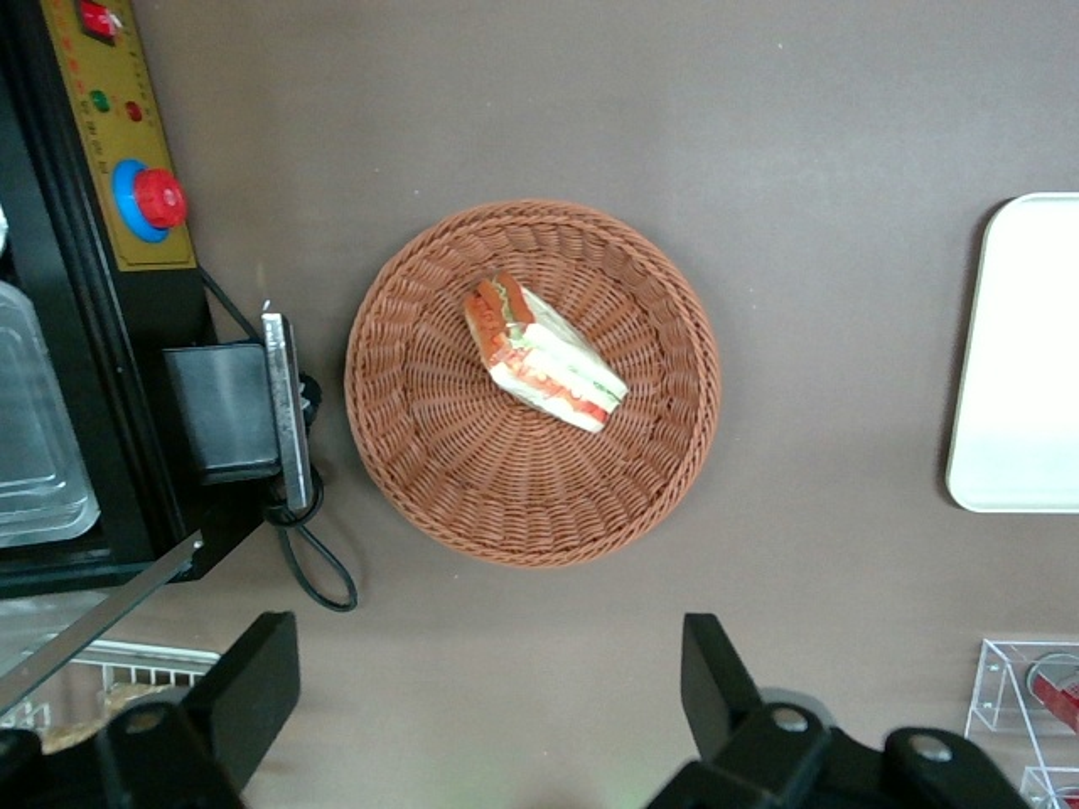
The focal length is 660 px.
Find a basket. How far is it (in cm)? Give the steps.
Location: (424, 455)
Edges: (344, 384), (720, 384)
Apparent size = 720 − 344 = 376 px
True size ≈ 29.5 cm
Depth = focal length × true size / apparent size = 660 × 29.5 / 376 = 51.8 cm
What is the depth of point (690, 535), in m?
0.598
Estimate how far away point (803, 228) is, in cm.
52.8
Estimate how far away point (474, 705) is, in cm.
65.2
